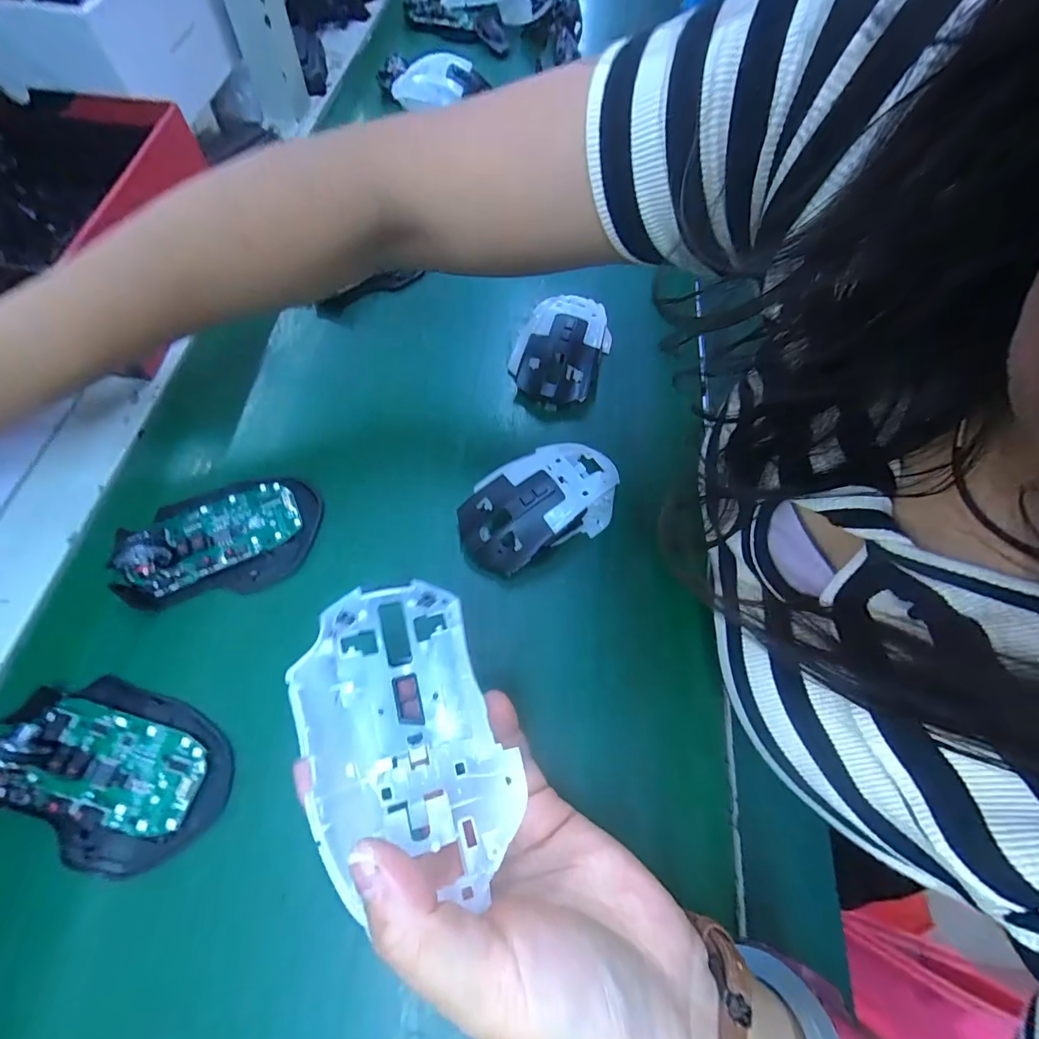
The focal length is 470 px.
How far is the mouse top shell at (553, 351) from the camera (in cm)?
36.4
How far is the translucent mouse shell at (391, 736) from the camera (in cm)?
17.9
